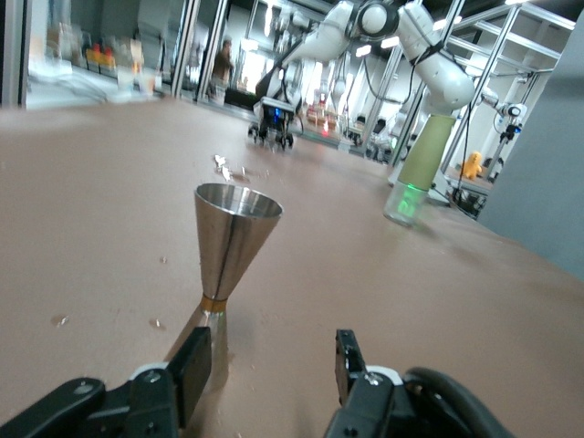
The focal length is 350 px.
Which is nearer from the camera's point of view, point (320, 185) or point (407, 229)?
point (407, 229)

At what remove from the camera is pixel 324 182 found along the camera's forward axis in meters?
0.916

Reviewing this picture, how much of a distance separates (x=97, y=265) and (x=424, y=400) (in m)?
0.277

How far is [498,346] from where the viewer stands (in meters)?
0.378

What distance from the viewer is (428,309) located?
1.340 feet

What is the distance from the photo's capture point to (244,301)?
31.1cm

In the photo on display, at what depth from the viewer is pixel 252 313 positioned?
0.978 ft

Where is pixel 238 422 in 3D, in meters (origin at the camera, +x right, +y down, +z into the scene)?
(-0.032, 0.113, 0.199)

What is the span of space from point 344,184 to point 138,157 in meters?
0.546

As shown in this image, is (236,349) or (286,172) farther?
(286,172)

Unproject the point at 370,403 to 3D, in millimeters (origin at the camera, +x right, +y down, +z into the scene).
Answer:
(22, 51, 100)

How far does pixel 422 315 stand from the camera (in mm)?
391

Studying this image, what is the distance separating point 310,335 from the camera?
0.294 meters

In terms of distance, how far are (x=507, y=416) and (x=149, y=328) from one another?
28.1 centimetres

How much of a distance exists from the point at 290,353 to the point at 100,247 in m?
0.196

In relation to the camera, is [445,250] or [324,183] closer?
[445,250]

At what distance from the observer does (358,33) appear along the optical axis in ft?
3.760

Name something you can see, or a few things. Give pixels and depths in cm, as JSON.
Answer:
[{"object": "steel jigger", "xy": [234, 233], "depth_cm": 17.0}]
